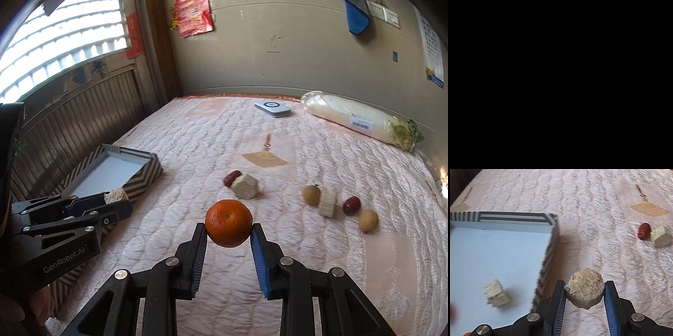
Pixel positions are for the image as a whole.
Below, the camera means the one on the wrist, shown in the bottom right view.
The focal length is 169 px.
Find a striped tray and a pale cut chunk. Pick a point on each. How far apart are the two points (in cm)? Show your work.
Striped tray: pixel (548, 248), depth ≈ 17.8 cm
Pale cut chunk: pixel (585, 288), depth ≈ 11.2 cm
Offset in the image plane ≈ 4.7 cm
Depth offset = 17.8 − 11.2 = 6.6 cm
Total distance = √(offset in the image plane² + depth offset²) = √(4.7² + 6.6²) = 8.1 cm
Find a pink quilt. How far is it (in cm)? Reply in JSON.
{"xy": [614, 199], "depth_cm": 29.7}
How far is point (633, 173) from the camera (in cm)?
37.1
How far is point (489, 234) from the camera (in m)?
0.233
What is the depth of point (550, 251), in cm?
18.5
